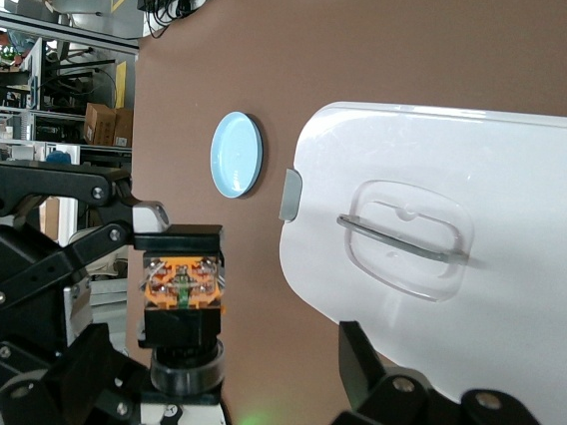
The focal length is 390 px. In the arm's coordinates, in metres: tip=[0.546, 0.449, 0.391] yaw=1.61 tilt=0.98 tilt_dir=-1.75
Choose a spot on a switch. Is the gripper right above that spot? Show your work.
Switch: pixel (183, 290)
Going straight down, the gripper lands at: (483, 271)
Gap right in the picture ≈ -0.019 m
Gap up in the picture ≈ 0.014 m (measured parallel to the ground, though from here the point appears below the landing spot)
Picture right, in the arm's axes = (cos(yaw), sin(yaw)) = (cos(1.61), sin(1.61)) = (-0.039, 0.999)
Picture up, in the arm's axes = (-sin(yaw), cos(yaw)) = (-0.999, -0.039)
Move = gap right × picture right + gap up × picture up = -0.019 × (-0.039, 0.999) + 0.014 × (-0.999, -0.039) = (-0.013, -0.020) m
New position = tip + move = (0.546, 0.449) + (-0.013, -0.020) = (0.533, 0.429) m
Distance to move = √((-0.013)² + (-0.020)²) = 0.024 m
Lined up (within 0.02 m)? 0.024 ≥ 0.02, so no
